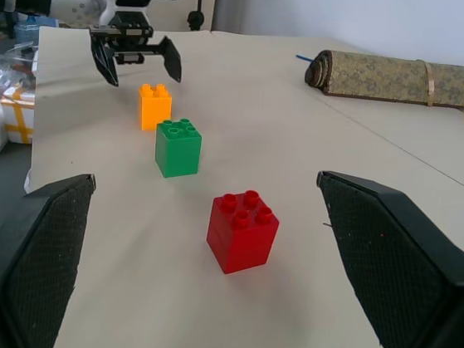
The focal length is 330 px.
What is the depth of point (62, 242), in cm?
7.7
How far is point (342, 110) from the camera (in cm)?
47.1
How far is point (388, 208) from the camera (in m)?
0.071
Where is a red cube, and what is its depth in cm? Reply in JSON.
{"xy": [241, 230], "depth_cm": 19.0}
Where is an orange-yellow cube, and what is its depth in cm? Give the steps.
Location: (155, 106)
Endpoints: (139, 107), (171, 107)
Size in the image = 171 - 139 = 32 px
Physical size ≈ 3.4 cm
Distance = focal length * physical size / size in the image = 330 * 3.4 / 32 = 35.1 cm
